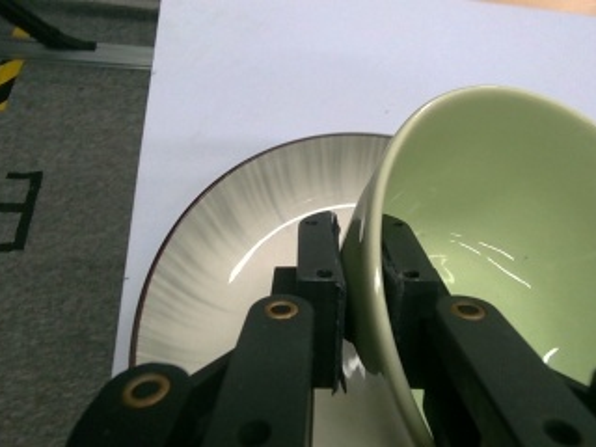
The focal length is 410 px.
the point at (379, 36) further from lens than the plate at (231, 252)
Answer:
Yes
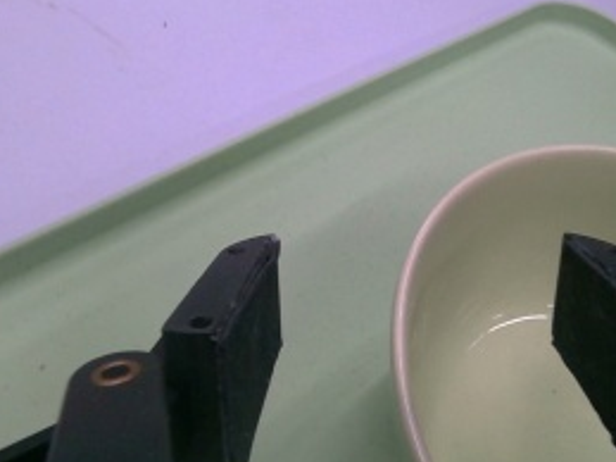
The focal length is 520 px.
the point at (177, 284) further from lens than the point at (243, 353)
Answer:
Yes
